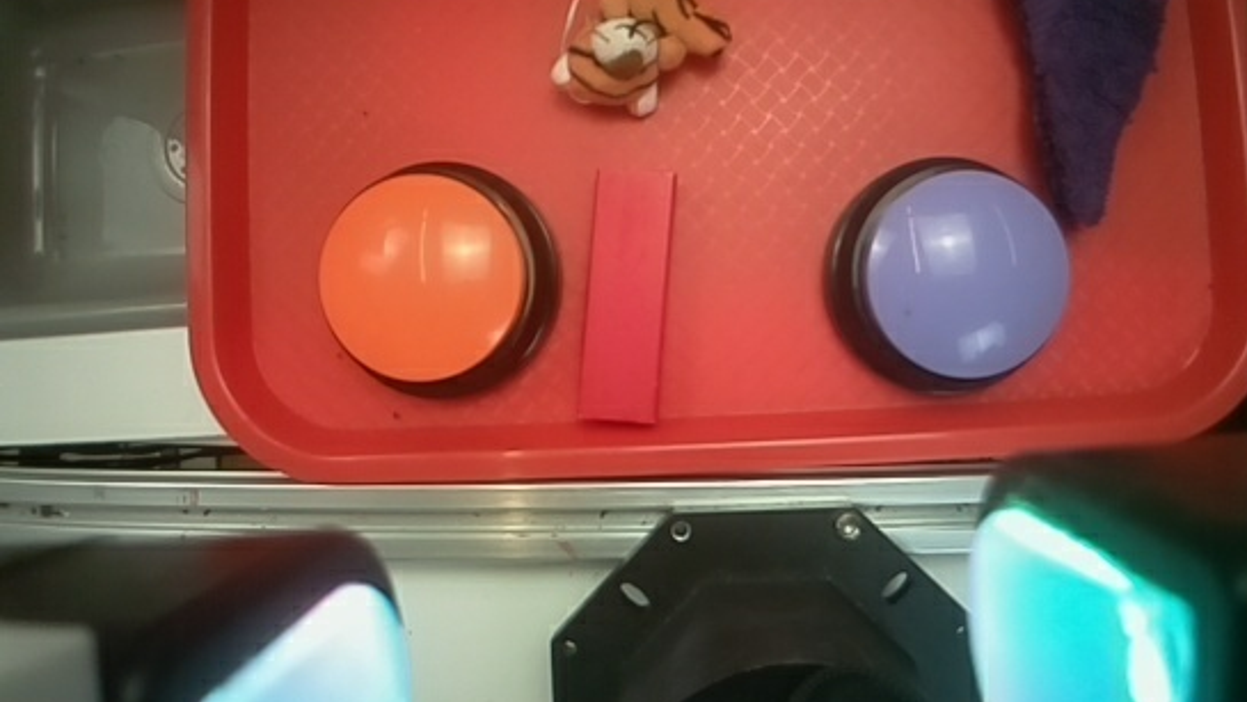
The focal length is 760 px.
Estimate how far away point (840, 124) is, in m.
0.291
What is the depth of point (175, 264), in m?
0.290
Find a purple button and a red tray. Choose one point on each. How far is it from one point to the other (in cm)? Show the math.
Purple button: pixel (962, 266), depth ≈ 25.7 cm
Red tray: pixel (255, 408), depth ≈ 28.0 cm
Difference in the image plane ≈ 26.3 cm
Depth difference = 28.0 - 25.7 = 2.3 cm
Distance = √(difference in the image plane² + depth difference²) = √(26.3² + 2.3²) = 26.4 cm
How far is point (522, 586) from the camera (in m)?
0.283
